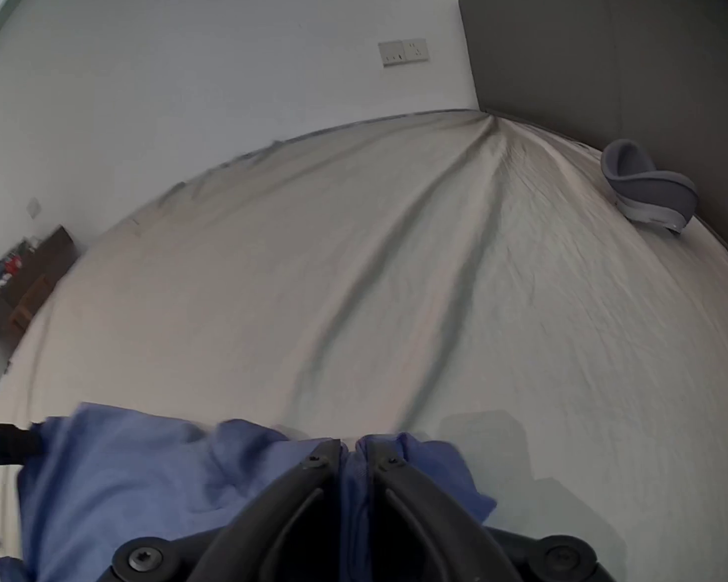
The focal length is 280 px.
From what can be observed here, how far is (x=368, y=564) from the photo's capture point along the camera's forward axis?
0.064 meters

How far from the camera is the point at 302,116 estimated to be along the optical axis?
96.4 centimetres

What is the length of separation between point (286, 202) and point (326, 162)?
0.197m

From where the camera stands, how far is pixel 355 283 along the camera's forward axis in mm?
249

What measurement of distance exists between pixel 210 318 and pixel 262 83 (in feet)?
3.418

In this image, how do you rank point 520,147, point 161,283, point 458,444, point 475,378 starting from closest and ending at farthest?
1. point 458,444
2. point 475,378
3. point 161,283
4. point 520,147

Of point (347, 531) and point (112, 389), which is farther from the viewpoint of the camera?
point (112, 389)

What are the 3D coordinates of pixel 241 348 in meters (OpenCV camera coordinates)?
(-0.104, 0.048, 0.222)

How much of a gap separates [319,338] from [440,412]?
0.346 feet

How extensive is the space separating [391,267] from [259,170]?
0.645 metres

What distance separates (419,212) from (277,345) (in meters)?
0.215

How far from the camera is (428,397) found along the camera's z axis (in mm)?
157

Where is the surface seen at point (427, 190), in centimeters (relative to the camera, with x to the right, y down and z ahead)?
(8.5, -13.4, 35.8)

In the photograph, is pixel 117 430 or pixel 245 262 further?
pixel 245 262

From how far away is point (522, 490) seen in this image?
0.341 ft

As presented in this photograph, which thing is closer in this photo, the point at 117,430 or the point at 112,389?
the point at 117,430

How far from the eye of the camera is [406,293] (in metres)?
0.225

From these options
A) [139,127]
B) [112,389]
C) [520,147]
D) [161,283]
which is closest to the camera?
[112,389]

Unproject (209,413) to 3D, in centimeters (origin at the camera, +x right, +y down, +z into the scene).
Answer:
(-11.8, 9.1, 18.0)

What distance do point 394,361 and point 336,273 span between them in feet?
0.378

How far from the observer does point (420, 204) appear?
1.091ft

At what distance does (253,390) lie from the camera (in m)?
0.189

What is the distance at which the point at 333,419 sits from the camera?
160mm
